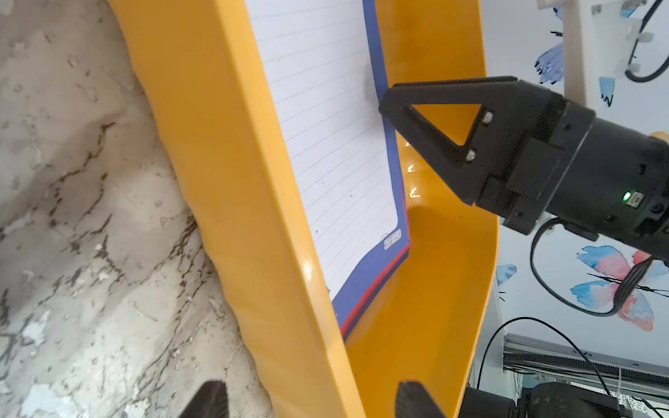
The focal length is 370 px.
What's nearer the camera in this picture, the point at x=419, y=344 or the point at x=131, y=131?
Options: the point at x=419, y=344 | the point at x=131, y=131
the point at x=131, y=131

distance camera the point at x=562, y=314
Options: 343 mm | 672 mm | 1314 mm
672 mm

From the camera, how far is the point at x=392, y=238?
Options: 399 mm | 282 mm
282 mm

